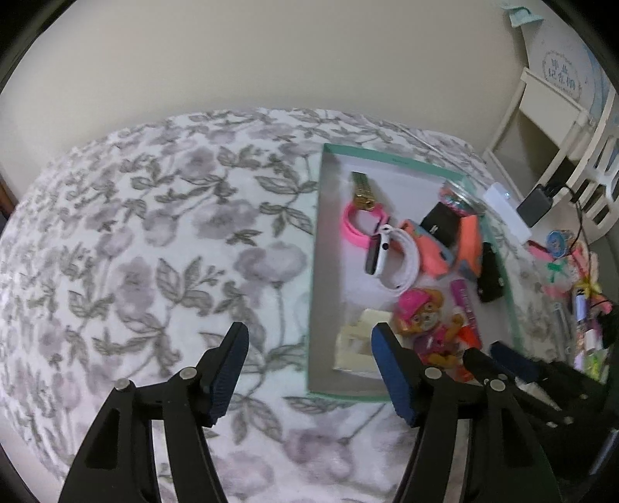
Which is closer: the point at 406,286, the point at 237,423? The point at 237,423
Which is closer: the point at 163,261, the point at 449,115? The point at 163,261
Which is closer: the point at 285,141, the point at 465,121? The point at 285,141
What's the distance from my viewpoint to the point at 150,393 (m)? 0.064 metres
